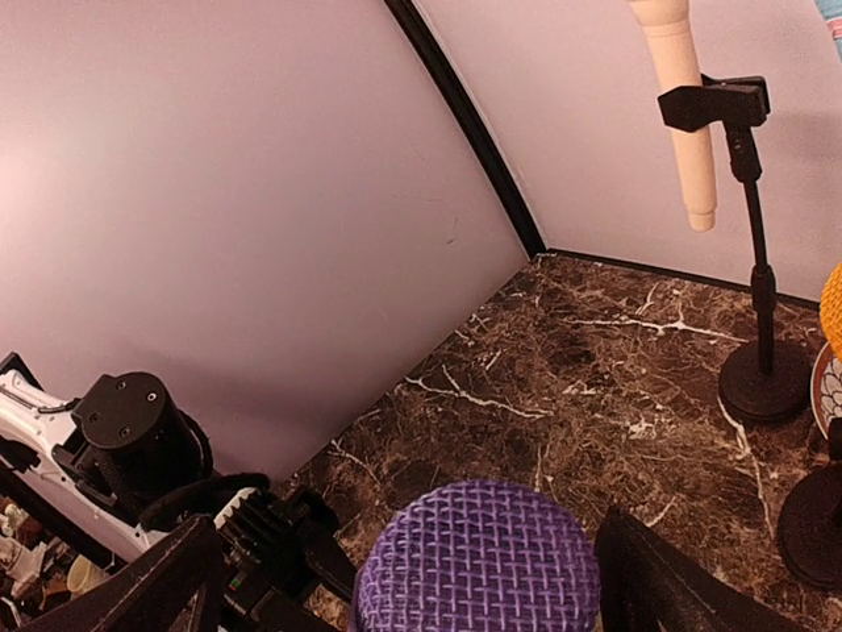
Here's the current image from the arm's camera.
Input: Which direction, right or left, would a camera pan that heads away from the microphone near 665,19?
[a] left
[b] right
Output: [a]
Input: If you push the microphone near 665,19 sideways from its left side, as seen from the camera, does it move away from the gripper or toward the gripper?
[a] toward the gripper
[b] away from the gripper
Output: [b]
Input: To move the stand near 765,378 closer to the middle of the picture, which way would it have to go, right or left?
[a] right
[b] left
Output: [b]
